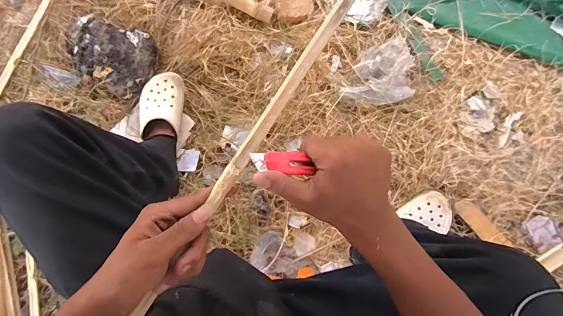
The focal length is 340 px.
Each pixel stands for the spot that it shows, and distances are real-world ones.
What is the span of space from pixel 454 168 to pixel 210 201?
0.705m

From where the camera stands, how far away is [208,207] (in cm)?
31.6

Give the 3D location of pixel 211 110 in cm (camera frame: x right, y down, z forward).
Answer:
(-18.1, -12.1, 84.4)

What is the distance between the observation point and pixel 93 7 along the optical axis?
0.879m

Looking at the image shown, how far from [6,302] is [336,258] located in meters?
0.775

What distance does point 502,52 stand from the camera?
0.889 metres

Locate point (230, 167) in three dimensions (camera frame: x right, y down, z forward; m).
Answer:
(-0.049, 0.009, 0.313)

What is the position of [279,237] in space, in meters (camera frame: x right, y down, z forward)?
(-0.007, 0.190, 0.813)

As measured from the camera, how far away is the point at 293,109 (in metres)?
0.858

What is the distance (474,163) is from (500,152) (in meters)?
0.065

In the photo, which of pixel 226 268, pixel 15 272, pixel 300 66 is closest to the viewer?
pixel 300 66

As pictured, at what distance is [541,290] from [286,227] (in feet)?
1.692

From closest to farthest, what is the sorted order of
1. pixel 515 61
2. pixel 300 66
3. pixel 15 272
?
pixel 300 66 < pixel 15 272 < pixel 515 61

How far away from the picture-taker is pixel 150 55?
0.793 metres

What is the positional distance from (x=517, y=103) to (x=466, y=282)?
64.2cm

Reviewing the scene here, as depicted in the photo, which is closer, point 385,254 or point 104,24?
point 385,254

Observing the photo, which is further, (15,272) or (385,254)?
(15,272)

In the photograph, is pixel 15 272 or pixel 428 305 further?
pixel 15 272

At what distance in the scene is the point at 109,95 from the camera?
0.827 m

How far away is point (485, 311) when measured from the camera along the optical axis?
38.3 centimetres

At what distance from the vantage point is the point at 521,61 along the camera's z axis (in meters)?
0.891

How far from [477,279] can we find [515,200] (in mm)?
548

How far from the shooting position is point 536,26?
91.2 cm
